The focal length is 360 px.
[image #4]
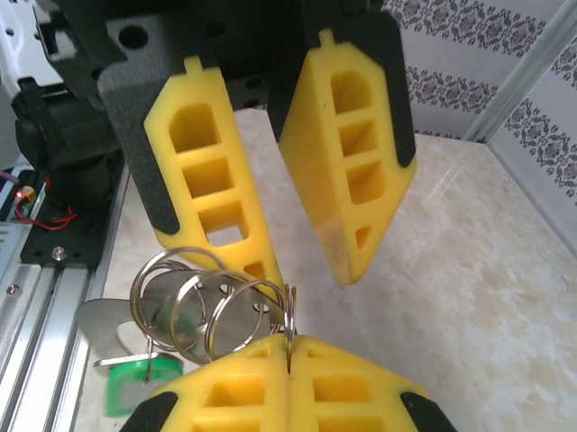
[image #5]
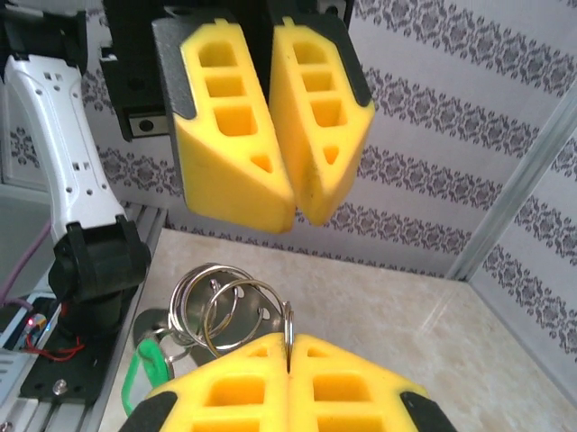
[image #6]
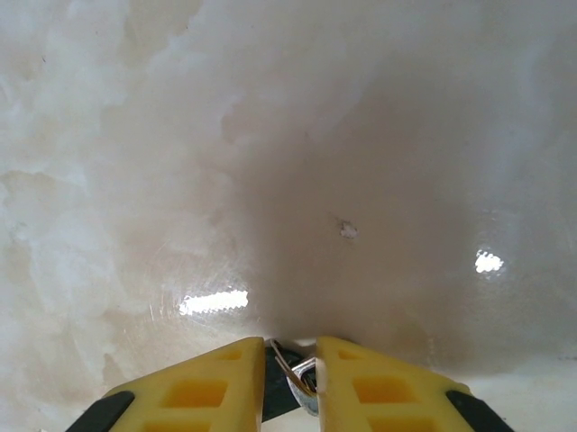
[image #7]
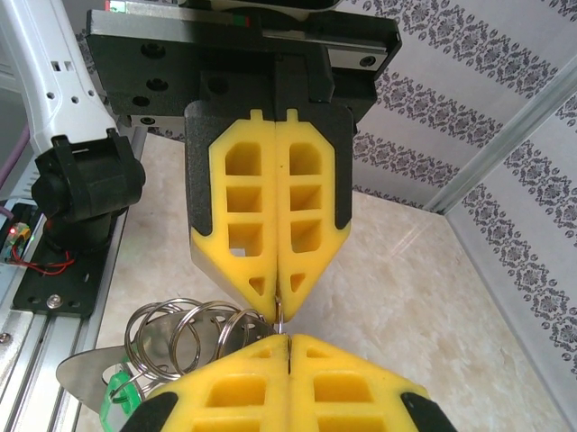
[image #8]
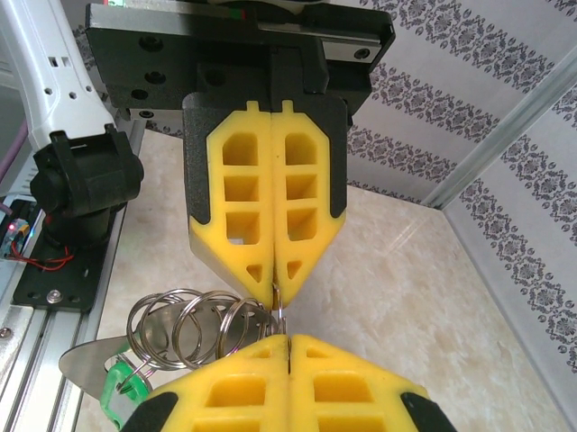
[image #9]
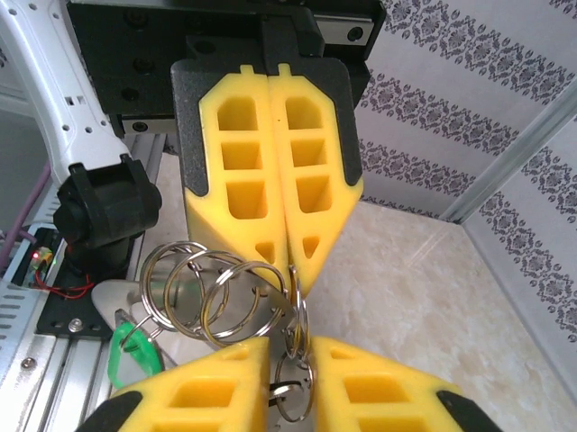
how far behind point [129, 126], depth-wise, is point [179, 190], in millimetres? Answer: 430
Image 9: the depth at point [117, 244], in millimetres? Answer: 378
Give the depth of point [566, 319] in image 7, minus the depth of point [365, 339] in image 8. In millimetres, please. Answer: 130
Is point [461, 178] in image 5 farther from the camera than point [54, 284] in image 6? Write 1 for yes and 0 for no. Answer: 1
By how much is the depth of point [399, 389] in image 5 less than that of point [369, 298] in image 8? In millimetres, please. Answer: 501
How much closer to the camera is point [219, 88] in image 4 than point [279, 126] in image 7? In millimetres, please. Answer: 25
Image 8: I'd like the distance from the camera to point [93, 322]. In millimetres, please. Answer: 365
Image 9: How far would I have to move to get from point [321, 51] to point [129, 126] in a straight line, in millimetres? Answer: 81
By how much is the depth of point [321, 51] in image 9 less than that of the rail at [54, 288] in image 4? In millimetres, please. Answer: 244
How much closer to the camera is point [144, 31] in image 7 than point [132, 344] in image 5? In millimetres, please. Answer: 332
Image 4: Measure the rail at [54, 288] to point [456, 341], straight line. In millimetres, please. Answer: 444
